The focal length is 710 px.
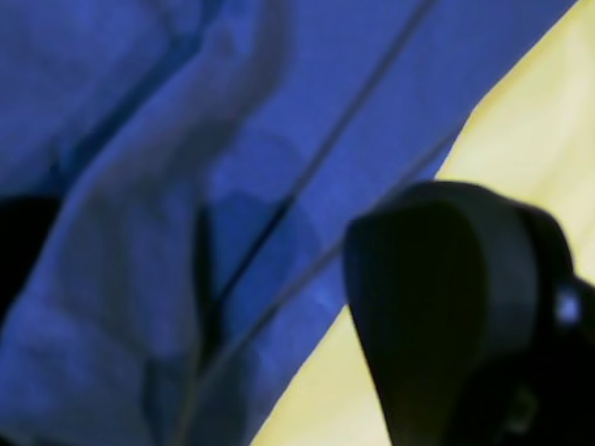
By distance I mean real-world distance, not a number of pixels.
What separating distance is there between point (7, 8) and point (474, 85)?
116 mm

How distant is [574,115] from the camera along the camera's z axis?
0.744ft

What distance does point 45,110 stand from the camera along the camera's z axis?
0.433 ft

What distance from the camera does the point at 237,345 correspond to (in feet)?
0.519

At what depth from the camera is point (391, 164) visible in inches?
6.97

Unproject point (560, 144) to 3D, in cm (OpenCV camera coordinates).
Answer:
(7.8, -2.3, 22.5)

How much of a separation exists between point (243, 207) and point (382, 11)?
0.055 m

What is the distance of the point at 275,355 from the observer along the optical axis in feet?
0.544

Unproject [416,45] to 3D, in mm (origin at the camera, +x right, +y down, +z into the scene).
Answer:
(28, -42, 177)

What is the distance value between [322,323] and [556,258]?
0.094m

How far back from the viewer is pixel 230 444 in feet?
0.520

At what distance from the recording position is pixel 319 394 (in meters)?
0.184

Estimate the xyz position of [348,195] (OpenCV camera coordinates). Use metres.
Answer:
(0.011, -0.006, 0.170)

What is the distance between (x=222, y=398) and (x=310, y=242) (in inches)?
1.61

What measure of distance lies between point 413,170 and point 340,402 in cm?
6.3

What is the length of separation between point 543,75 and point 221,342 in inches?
5.00

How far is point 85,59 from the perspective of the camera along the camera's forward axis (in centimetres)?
13.4

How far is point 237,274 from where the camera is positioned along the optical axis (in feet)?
0.515
